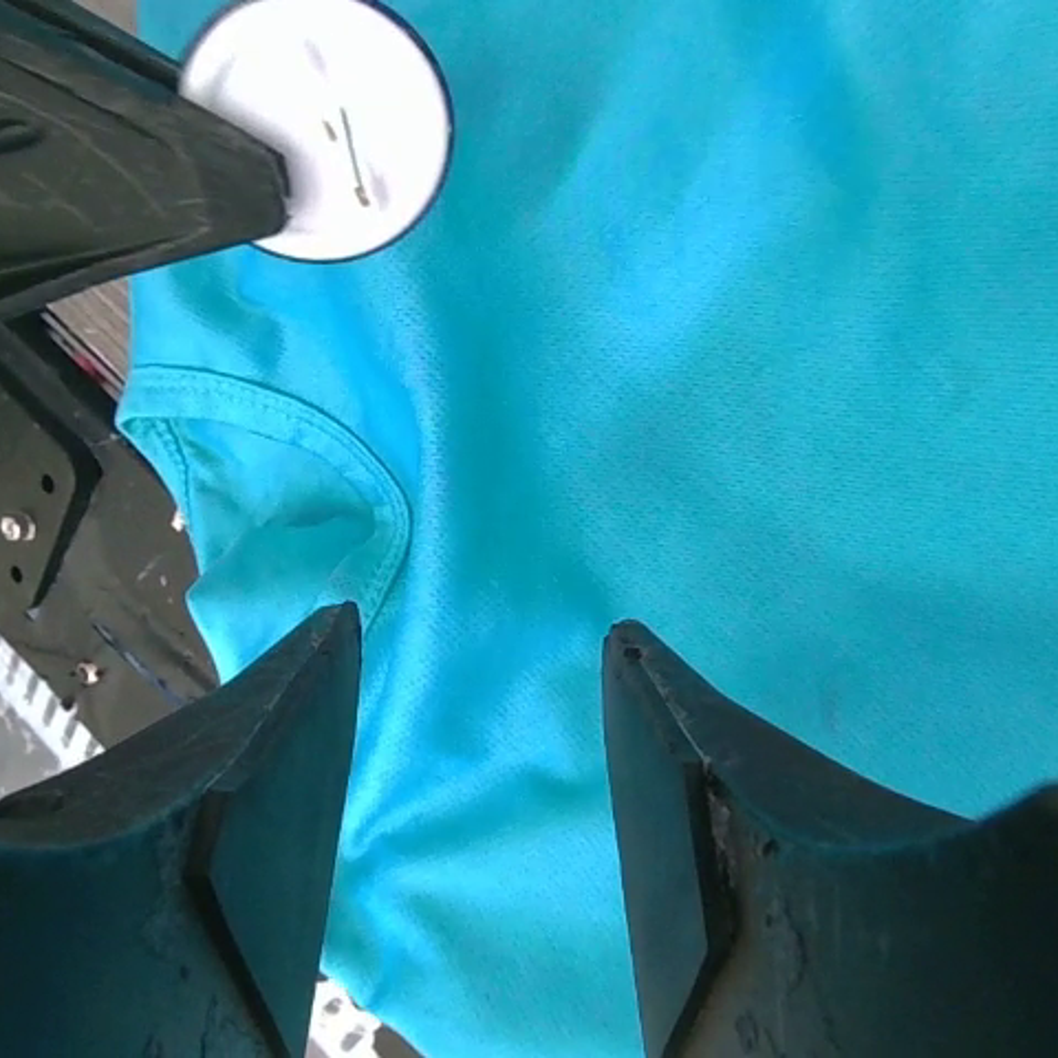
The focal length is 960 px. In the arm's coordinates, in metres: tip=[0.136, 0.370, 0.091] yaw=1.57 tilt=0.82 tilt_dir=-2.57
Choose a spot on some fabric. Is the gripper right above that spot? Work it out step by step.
Fabric: pixel (869, 362)
Spot straight below the gripper: (647, 546)
Offset right in the image: about 0.043 m
Offset up in the image: about 0.041 m
Image right, in the arm's axes = (cos(yaw), sin(yaw)) = (cos(1.57), sin(1.57)) = (0.001, 1.000)
Image up, in the arm's axes = (-sin(yaw), cos(yaw)) = (-1.000, 0.001)
Move = offset right * image right + offset up * image up = 0.043 * (0.001, 1.000) + 0.041 * (-1.000, 0.001) = (-0.041, 0.043) m
Target = tip + move = (0.136, 0.370) + (-0.041, 0.043) = (0.095, 0.413) m
Distance to move = sqrt((-0.041)^2 + 0.043^2) = 0.059 m
Lined up (within 0.02 m)? 0.059 >= 0.02, so no
